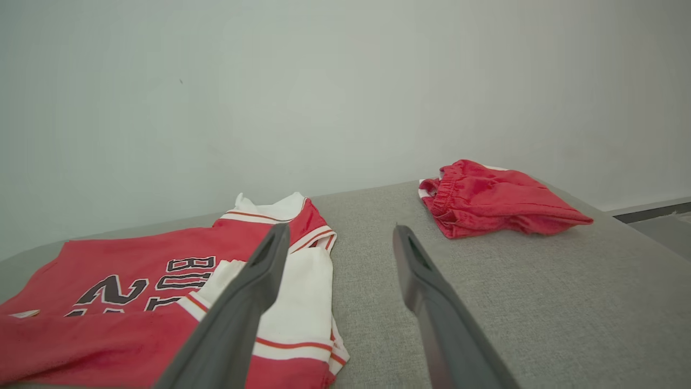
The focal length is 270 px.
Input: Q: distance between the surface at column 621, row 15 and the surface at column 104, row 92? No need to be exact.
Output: Approximately 114 cm.
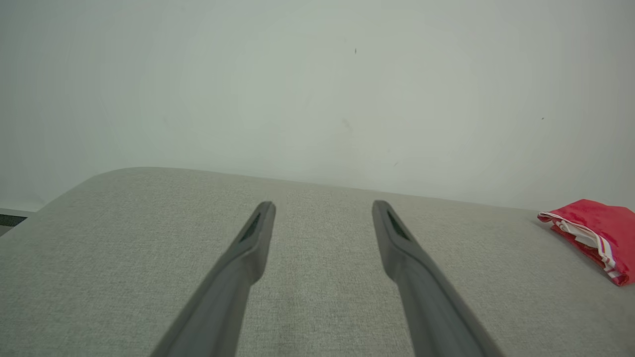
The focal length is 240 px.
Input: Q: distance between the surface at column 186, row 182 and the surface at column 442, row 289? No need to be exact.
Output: Approximately 40 cm.
